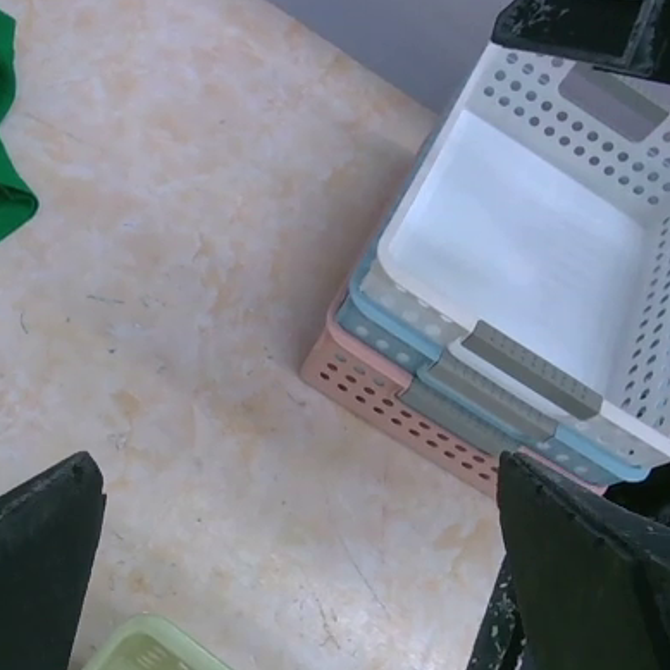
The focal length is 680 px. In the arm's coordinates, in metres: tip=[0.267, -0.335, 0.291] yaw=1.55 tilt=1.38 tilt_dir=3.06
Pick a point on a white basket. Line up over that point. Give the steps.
White basket: pixel (553, 241)
Going straight down, the gripper lands at: (172, 641)
Offset right in the picture ≈ 0.257 m
Offset up in the picture ≈ 0.291 m
Picture right, in the arm's axes = (cos(yaw), sin(yaw)) = (cos(1.55), sin(1.55)) = (0.021, 1.000)
Picture up, in the arm's axes = (-sin(yaw), cos(yaw)) = (-1.000, 0.021)
Move = offset right × picture right + offset up × picture up = 0.257 × (0.021, 1.000) + 0.291 × (-1.000, 0.021) = (-0.286, 0.263) m
Target = tip + move = (0.267, -0.335) + (-0.286, 0.263) = (-0.019, -0.072) m
Distance to move = √((-0.286)² + 0.263²) = 0.389 m
Lined up already (within 0.02 m)? 0.389 ≥ 0.02, so no
